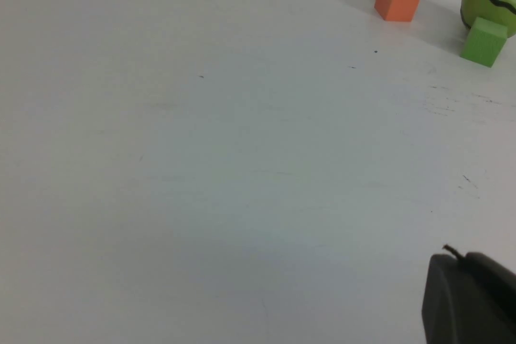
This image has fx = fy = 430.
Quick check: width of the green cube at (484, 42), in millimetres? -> 39 mm
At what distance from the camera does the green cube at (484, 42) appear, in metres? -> 0.459 m
